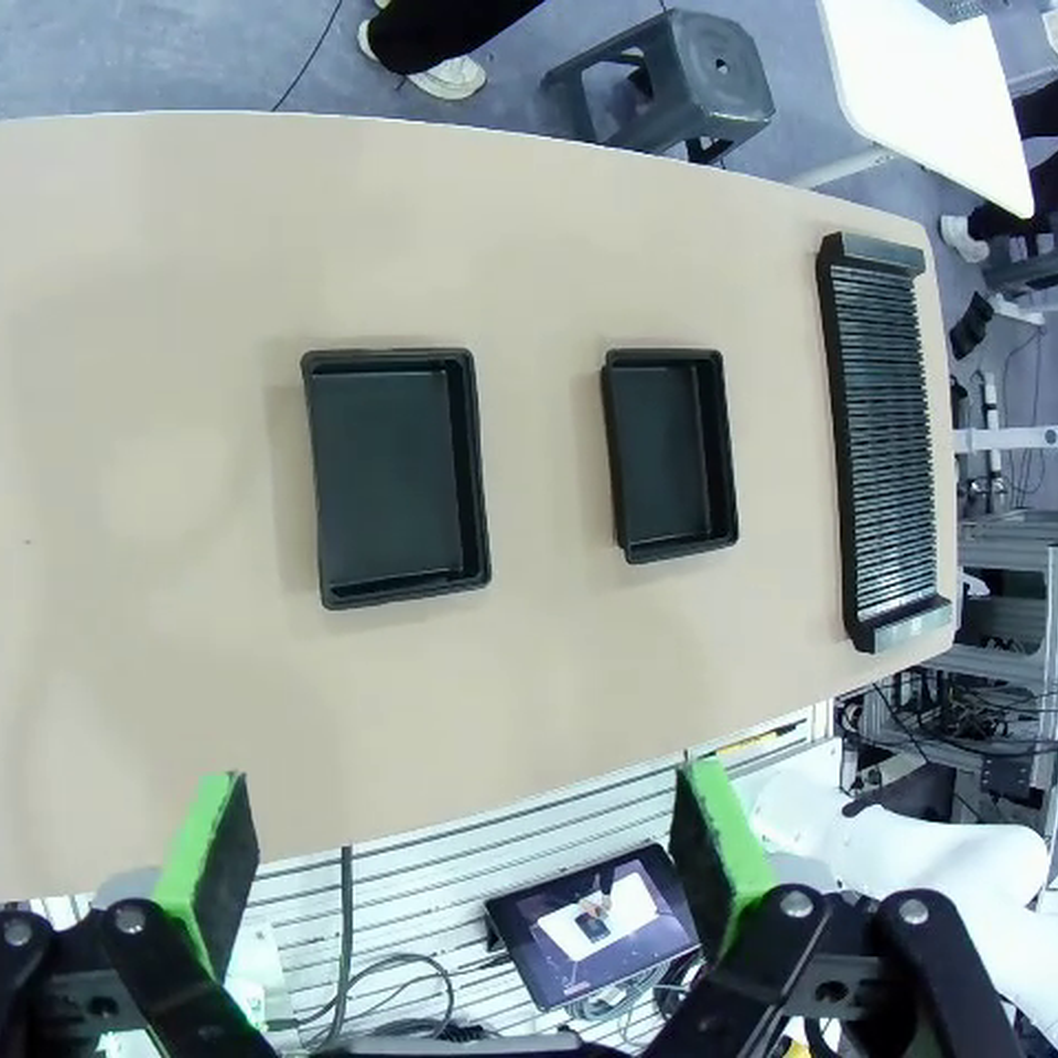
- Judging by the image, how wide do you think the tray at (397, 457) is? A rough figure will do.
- about 13 centimetres
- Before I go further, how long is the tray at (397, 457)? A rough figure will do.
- about 19 centimetres
